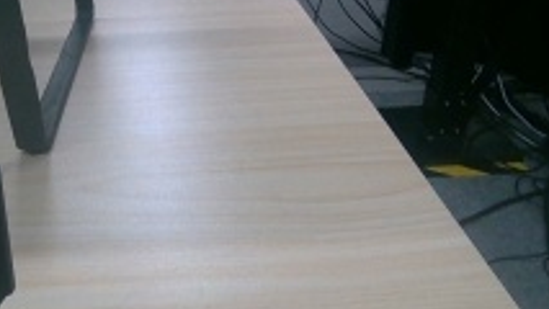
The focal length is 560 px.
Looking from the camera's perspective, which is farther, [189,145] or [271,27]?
[271,27]

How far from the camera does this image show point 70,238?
191 mm

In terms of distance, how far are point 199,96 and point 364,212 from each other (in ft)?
0.41

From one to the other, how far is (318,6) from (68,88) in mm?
1448

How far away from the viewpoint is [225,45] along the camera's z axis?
0.36 m

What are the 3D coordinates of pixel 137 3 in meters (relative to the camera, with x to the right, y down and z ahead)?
(-0.112, -0.124, 0.449)

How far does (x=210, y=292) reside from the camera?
17.3 cm

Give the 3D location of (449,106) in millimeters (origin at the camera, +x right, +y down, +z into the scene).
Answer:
(432, -120, 1440)

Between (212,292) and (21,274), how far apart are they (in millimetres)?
63

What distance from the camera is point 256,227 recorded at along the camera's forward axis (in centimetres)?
20.2

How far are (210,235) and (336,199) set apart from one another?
52 millimetres

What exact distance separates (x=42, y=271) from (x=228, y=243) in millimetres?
62

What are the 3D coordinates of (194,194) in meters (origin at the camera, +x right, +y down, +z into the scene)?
(-0.032, 0.016, 0.219)

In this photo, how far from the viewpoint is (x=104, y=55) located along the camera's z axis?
347mm

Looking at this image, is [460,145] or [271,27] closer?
[271,27]

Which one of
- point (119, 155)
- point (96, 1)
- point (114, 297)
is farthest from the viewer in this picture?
point (96, 1)

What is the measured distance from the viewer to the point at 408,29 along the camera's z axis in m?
1.41

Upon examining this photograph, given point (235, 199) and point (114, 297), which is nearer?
point (114, 297)

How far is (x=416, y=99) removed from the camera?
65.78 inches

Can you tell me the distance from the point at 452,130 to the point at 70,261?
1394 millimetres

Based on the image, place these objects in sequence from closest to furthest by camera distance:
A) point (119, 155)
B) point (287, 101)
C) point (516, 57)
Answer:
point (119, 155), point (287, 101), point (516, 57)

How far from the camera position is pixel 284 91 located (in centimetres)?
30.5

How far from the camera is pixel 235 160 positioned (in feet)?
0.79
